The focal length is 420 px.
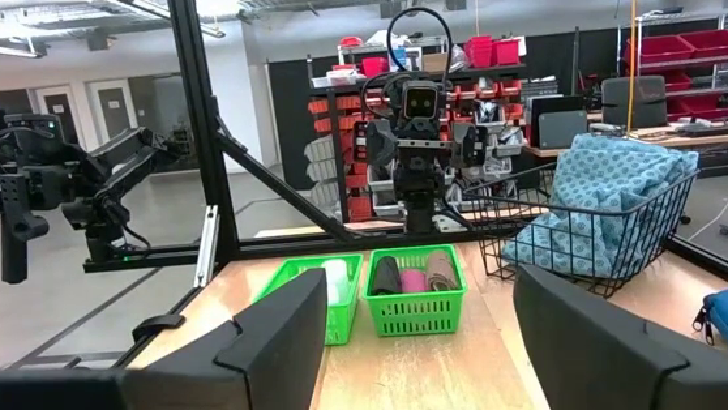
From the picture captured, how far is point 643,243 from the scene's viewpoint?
0.515 m

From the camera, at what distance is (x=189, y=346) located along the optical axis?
66 mm

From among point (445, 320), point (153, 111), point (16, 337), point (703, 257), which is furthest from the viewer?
point (153, 111)

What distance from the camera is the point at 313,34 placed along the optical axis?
4782mm

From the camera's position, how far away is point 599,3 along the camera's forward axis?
4.388 metres

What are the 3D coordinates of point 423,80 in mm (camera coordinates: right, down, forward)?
(85, -178, 602)

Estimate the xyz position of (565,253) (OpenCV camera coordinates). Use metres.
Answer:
(0.255, 0.062, 0.520)

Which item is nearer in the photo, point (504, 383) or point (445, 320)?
point (504, 383)

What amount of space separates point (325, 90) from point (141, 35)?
3.556 metres

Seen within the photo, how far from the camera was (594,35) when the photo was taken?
13.635 feet

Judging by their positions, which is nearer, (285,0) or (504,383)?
(504,383)

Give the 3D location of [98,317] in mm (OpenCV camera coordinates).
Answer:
(-1567, 667, 2515)

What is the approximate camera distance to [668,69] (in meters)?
3.506

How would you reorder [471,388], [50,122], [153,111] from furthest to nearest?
[153,111], [50,122], [471,388]

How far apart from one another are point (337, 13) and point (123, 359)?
4.837m

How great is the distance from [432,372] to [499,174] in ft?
6.326

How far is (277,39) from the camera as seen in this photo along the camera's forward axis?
480.3cm

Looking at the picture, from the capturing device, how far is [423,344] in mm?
442

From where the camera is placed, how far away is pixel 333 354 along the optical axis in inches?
17.43

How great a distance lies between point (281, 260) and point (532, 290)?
679 millimetres

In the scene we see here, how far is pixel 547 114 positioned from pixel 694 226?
1.535 metres

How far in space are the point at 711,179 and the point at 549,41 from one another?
6.473 ft

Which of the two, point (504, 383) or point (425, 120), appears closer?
point (504, 383)
